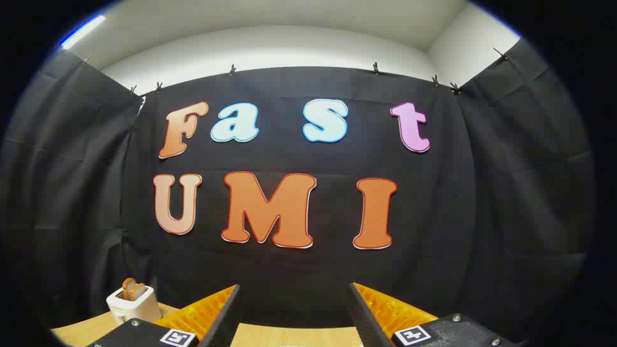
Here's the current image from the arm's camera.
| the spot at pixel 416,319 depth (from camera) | 7 centimetres |
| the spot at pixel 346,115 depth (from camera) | 87 centimetres |
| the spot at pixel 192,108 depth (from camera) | 92 centimetres |
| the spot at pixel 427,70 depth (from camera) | 101 centimetres |
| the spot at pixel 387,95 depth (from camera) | 90 centimetres |
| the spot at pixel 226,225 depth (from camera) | 76 centimetres |
